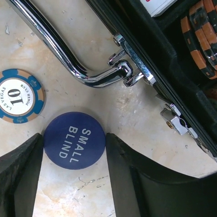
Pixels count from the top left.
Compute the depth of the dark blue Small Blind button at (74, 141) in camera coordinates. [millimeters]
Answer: 143 mm.
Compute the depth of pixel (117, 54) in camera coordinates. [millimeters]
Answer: 104 mm.
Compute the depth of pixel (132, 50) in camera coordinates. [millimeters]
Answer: 101 mm.
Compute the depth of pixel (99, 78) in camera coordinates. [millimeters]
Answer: 119 mm.
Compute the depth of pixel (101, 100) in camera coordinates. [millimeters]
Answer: 144 mm.
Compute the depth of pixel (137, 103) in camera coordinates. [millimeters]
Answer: 149 mm.
